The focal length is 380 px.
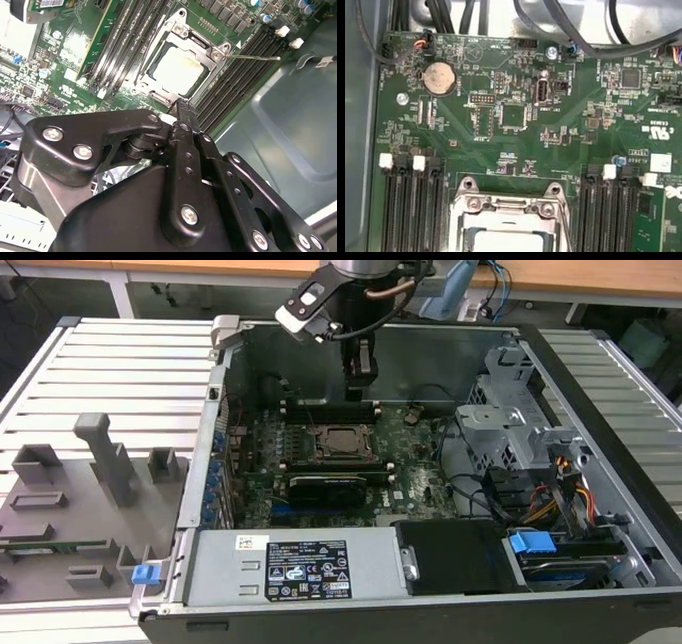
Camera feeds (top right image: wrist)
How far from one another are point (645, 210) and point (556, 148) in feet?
0.211

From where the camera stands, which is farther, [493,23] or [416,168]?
[493,23]

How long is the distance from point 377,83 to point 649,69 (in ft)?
0.578

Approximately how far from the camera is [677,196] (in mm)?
247

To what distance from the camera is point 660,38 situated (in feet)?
0.804

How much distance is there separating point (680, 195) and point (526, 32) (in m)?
0.147

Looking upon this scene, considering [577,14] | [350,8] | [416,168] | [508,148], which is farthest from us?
[577,14]

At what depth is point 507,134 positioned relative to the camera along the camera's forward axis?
0.246 meters

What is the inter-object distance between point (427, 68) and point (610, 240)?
0.519ft

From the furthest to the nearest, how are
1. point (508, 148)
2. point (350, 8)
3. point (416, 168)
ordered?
point (508, 148)
point (416, 168)
point (350, 8)

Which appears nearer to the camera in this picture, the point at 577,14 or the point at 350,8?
the point at 350,8

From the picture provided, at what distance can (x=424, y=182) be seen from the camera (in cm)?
23.9

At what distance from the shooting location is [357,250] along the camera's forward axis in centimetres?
22.7

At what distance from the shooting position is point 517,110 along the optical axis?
24.7 cm

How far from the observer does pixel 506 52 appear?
0.250 m

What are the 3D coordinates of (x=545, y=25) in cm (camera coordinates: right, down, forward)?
(2.2, -6.8, 26.5)

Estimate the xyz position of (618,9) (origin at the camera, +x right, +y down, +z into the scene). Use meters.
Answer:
(0.071, -0.078, 0.267)

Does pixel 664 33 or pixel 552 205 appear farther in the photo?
pixel 664 33

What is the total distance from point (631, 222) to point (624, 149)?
4.6cm

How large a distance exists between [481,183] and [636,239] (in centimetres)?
10.1

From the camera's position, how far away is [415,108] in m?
0.245

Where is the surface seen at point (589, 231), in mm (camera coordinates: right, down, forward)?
(48, 67, 242)

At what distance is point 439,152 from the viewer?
244mm
